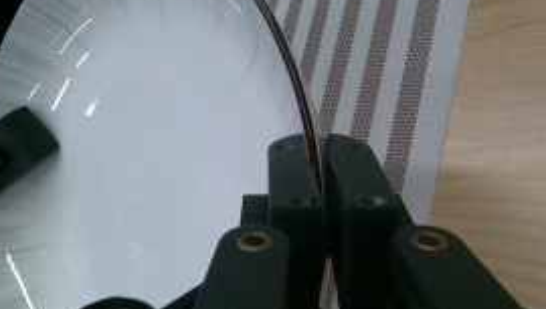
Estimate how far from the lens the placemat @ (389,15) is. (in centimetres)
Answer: I'd say 21.7 centimetres.
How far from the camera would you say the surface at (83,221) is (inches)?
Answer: Roughly 7.4 inches.
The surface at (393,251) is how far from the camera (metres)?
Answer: Roughly 0.069 metres from the viewpoint.
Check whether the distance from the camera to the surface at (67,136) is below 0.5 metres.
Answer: Yes
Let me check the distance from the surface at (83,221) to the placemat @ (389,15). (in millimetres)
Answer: My estimate is 173 millimetres.
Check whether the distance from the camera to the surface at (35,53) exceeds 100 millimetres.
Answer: Yes
